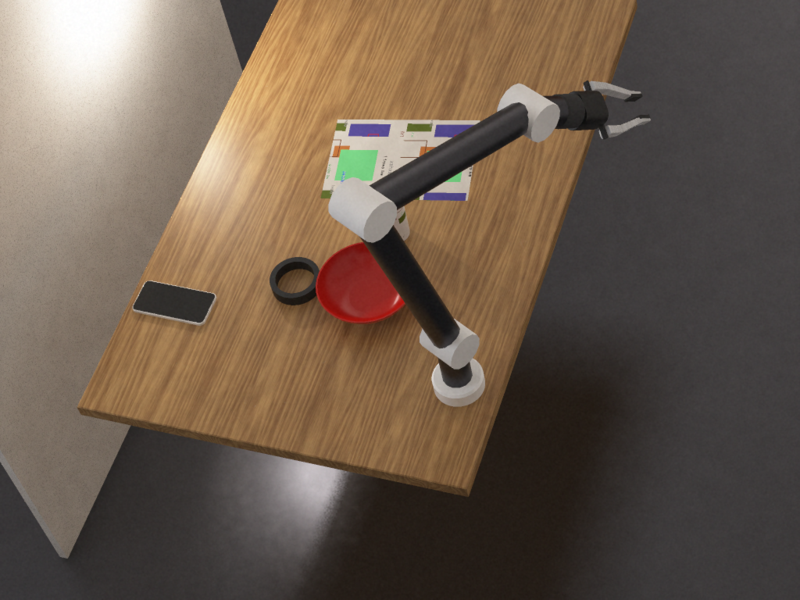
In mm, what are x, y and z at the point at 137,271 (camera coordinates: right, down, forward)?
(-593, -65, 4083)

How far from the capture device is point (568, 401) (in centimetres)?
404.2

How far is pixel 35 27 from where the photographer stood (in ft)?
11.429

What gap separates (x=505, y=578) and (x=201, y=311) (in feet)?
2.938

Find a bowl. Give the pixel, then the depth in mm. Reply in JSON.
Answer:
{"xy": [356, 287], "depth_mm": 3443}

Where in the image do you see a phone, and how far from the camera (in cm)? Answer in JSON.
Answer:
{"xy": [174, 302], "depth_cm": 348.3}

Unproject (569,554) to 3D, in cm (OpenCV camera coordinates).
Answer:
(35.9, 53.8, 381.5)

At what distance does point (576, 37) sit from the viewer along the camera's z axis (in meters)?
3.752

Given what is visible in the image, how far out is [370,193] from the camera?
2.732m

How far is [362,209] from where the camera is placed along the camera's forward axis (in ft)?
8.909

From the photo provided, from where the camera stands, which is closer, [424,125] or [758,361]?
[424,125]

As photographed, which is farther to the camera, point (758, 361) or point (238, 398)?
point (758, 361)

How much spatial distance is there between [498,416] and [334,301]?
76.3 cm

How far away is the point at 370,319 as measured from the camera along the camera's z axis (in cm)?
338.2

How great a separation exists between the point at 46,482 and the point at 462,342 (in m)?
1.167

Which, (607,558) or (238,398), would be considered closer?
(238,398)

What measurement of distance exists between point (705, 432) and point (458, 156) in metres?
1.324

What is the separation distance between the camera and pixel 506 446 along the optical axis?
3997 mm

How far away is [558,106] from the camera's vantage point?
3.008 m
